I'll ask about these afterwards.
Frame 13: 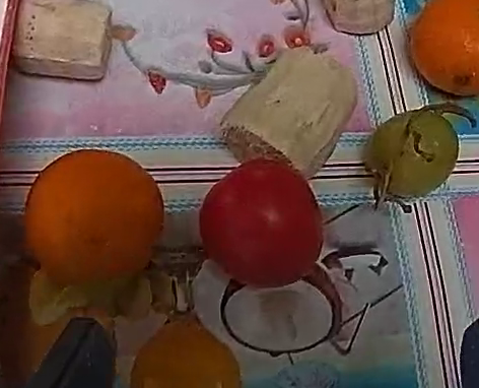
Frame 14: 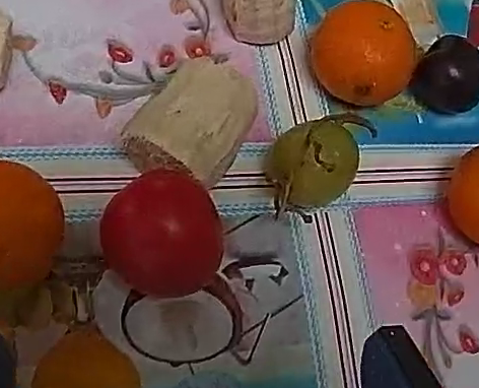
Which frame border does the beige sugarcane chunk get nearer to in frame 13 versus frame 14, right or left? right
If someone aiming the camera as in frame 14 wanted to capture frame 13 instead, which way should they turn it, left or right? left
